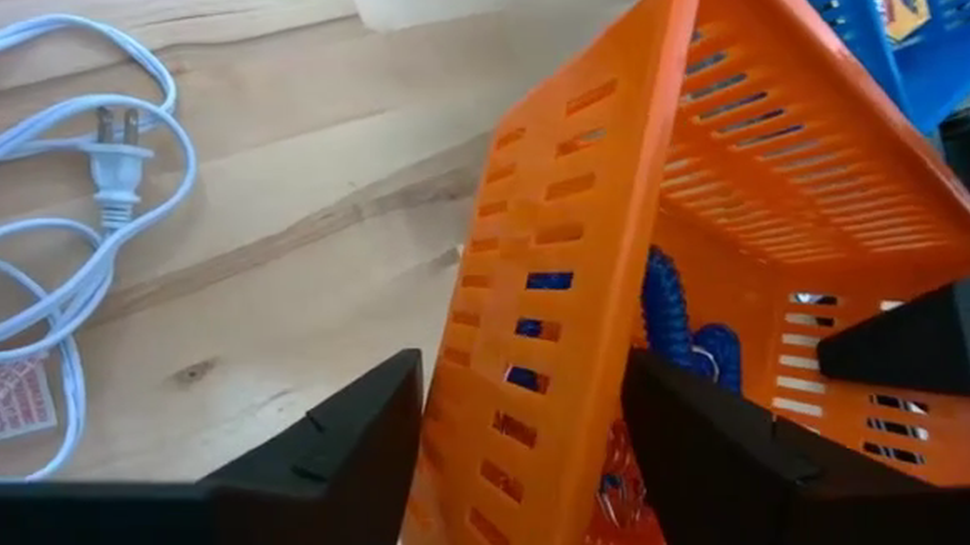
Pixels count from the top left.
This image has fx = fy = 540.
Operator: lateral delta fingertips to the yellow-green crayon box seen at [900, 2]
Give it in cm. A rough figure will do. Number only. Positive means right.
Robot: 20
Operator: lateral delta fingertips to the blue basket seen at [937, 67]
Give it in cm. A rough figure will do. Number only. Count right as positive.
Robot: 23
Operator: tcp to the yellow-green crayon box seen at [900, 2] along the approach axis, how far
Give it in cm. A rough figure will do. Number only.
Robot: 21
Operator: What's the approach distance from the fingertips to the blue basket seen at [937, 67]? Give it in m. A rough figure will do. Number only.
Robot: 0.21
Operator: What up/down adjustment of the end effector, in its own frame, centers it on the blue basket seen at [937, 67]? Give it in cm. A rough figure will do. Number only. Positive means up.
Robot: 6
